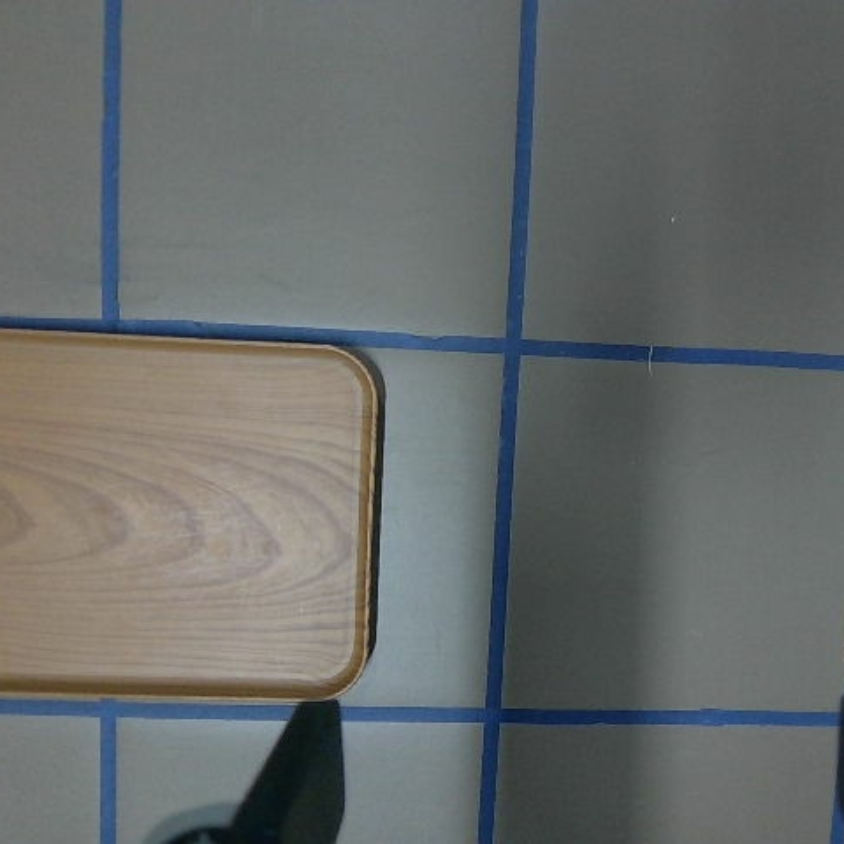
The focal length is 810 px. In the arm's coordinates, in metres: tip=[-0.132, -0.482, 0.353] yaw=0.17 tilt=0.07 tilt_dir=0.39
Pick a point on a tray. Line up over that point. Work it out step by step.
Tray: pixel (167, 496)
Where the gripper would land: (500, 465)
Error right in the picture ≈ -0.205 m
Error up in the picture ≈ -0.014 m
Picture right, in the arm's axes = (cos(yaw), sin(yaw)) = (cos(0.17), sin(0.17)) = (0.986, 0.169)
Picture up, in the arm's axes = (-sin(yaw), cos(yaw)) = (-0.169, 0.986)
Move = error right · picture right + error up · picture up = -0.205 · (0.986, 0.169) + (-0.014) · (-0.169, 0.986) = (-0.200, -0.048) m
New position = tip + move = (-0.132, -0.482) + (-0.200, -0.048) = (-0.332, -0.530) m
Distance to move = √((-0.200)² + (-0.048)²) = 0.206 m
Lined up to begin with (within 0.02 m)? 0.206 ≥ 0.02, so no
